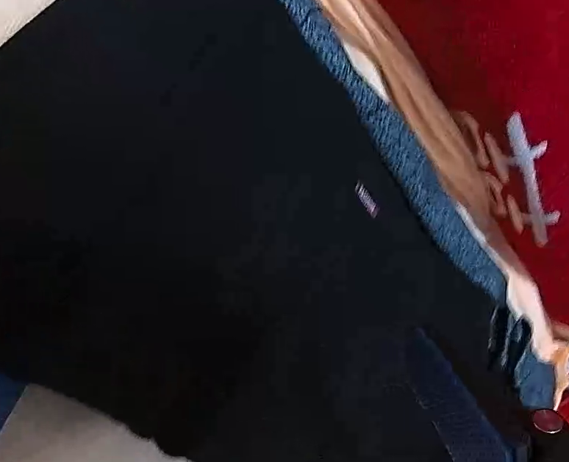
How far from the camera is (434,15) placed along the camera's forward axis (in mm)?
219

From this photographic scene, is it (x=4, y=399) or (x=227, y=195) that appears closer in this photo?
(x=4, y=399)

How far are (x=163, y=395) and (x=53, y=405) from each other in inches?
1.34

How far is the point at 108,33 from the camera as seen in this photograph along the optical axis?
111mm

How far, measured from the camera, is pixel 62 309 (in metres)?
0.11

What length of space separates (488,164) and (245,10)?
0.22 m

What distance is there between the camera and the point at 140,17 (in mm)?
117

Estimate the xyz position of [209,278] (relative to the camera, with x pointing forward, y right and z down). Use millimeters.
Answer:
(139, -23, 15)

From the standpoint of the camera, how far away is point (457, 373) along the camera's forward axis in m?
0.09

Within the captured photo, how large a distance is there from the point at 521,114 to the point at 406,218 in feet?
0.35

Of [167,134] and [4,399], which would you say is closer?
[4,399]

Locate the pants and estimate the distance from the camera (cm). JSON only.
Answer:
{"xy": [159, 163], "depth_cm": 12.5}

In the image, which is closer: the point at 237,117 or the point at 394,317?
the point at 237,117

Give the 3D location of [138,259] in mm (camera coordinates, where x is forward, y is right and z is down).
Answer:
(123, -40, 8)

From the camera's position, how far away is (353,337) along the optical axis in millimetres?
184

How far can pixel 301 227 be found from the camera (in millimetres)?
166

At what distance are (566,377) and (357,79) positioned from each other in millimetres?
556

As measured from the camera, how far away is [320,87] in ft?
0.56
